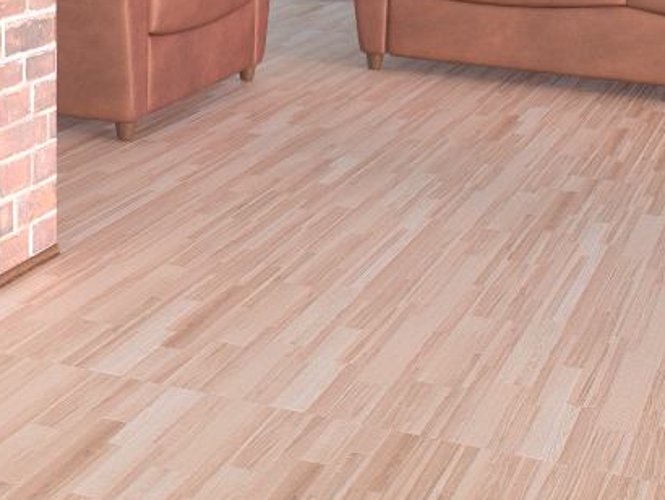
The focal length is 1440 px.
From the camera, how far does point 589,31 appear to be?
3.73 m

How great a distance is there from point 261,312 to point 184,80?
1.22 m

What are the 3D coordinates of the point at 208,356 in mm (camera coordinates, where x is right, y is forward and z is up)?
(-175, 2051, -149)

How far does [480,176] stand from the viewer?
3001mm

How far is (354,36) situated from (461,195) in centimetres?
171

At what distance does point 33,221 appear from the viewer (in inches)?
92.0

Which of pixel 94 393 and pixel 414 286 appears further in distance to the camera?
pixel 414 286

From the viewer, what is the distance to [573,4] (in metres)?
3.71

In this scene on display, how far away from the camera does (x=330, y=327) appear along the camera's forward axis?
2.18 m

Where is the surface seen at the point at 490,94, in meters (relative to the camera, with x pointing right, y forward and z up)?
(0.41, 3.75, 0.41)

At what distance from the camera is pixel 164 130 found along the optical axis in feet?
10.6

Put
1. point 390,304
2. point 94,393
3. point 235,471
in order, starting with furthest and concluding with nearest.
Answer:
1. point 390,304
2. point 94,393
3. point 235,471

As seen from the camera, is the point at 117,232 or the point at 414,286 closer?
the point at 414,286

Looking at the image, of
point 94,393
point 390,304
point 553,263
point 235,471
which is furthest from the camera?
point 553,263

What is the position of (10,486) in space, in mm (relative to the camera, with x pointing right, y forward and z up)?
(-369, 1674, -269)

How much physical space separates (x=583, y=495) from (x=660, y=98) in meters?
2.27

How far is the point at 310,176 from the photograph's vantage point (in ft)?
9.66

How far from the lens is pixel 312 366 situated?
203cm

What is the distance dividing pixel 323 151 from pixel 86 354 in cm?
120

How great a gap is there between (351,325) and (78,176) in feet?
2.98

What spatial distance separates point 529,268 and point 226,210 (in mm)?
594

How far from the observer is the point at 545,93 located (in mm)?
3795
